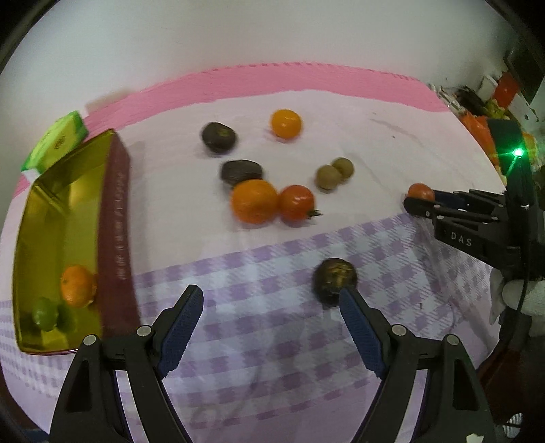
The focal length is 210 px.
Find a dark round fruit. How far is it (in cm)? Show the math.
Pixel: (336, 279)
Endpoints: (315, 296), (351, 263)
Size in the image = √((351 − 315)² + (296 − 263)²) = 49 px
True size ≈ 3.6 cm
Depth = focal length × true size ÷ size in the image = 210 × 3.6 ÷ 49 = 15.4 cm
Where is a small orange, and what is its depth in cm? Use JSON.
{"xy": [286, 123], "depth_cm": 21.1}
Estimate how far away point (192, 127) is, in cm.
24.0
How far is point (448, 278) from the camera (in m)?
0.164
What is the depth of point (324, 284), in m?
0.143
